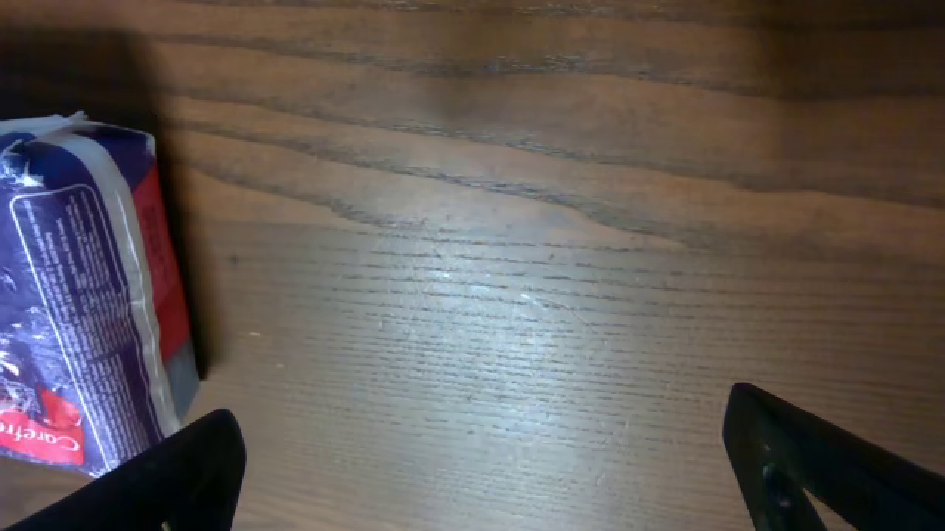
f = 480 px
Looking through the camera, the purple packet is about 143 mm away.
In this image, the purple packet sits on the gripper's left.
